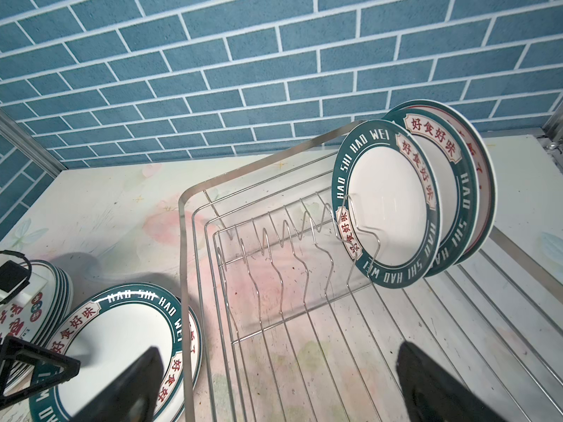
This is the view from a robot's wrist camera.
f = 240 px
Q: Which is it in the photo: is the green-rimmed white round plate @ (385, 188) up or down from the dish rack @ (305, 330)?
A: up
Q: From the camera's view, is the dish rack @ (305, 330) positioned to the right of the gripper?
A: Yes
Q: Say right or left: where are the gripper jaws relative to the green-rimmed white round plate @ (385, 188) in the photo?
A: left
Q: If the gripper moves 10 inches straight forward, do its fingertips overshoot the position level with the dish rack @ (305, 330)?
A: Yes
